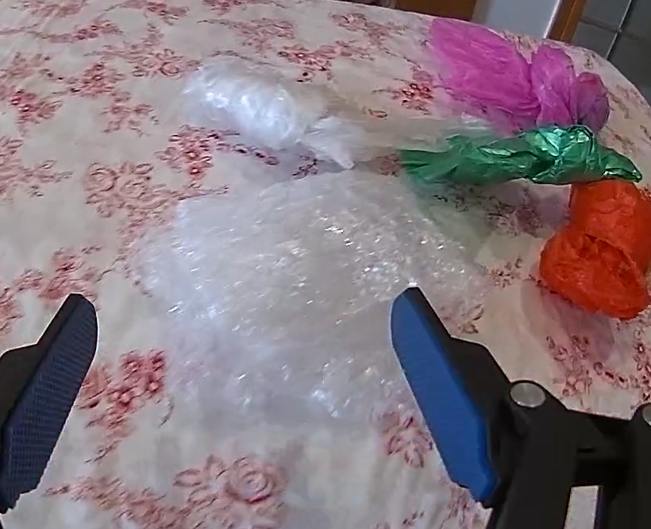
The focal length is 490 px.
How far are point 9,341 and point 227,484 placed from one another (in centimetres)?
9.6

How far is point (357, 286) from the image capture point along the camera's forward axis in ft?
0.54

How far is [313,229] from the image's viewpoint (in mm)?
176

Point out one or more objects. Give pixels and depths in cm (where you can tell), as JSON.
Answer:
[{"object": "green bag", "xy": [518, 160], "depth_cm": 22.7}, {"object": "pink bag", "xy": [509, 73], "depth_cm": 30.2}, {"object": "clear plastic bag", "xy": [256, 108]}, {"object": "orange bag", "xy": [605, 247], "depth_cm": 21.1}]

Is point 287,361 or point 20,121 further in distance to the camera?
point 20,121

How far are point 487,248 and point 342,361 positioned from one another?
0.12 metres

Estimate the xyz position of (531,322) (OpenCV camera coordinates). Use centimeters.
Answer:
(9.8, 3.1, 21.9)

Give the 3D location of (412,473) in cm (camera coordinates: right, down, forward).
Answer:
(3.3, 7.7, 16.6)

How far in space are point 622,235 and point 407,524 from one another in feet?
0.54

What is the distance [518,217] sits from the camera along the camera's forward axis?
0.863 ft

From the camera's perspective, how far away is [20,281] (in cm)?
17.3

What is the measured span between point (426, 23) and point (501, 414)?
0.42 metres

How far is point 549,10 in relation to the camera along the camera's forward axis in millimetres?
841

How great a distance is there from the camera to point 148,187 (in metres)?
0.22

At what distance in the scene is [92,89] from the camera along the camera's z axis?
10.14 inches

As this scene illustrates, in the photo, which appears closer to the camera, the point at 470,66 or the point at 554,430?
the point at 554,430

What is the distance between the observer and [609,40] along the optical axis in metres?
1.23

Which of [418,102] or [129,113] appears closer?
[129,113]
